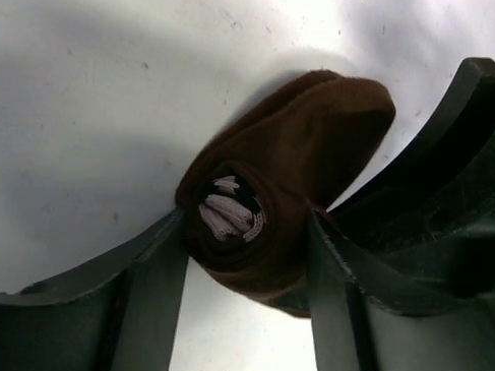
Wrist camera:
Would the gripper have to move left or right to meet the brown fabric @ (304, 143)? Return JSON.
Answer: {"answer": "right"}
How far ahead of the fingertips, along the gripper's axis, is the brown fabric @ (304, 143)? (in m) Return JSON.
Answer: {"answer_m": 0.031}
